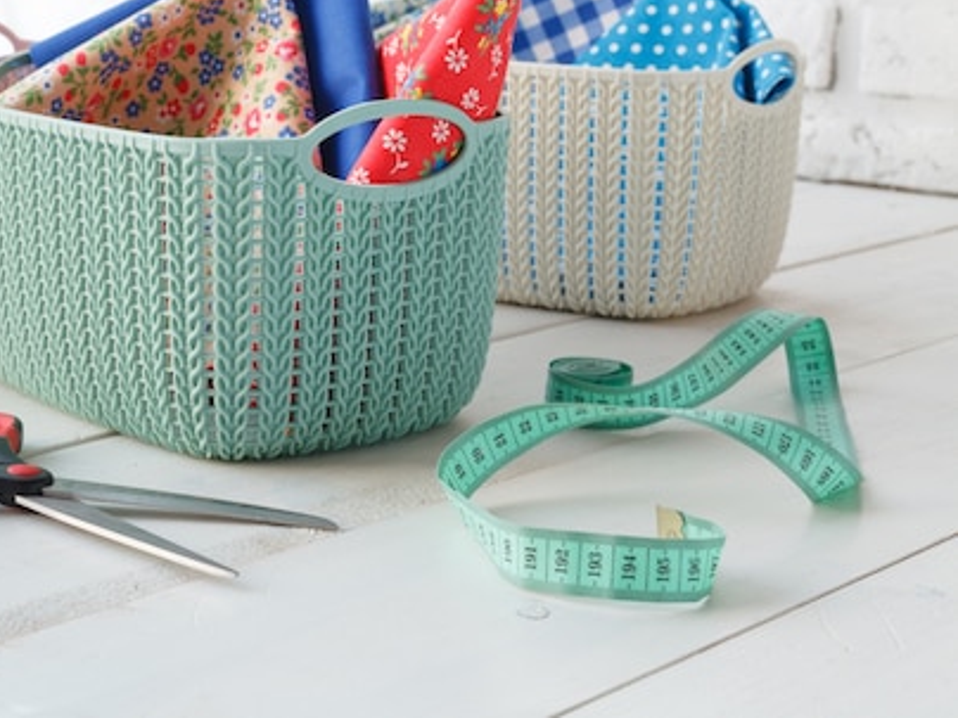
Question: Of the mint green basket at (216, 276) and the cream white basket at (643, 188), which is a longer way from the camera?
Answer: The cream white basket is deeper.

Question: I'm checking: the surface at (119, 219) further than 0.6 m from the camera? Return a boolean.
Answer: True

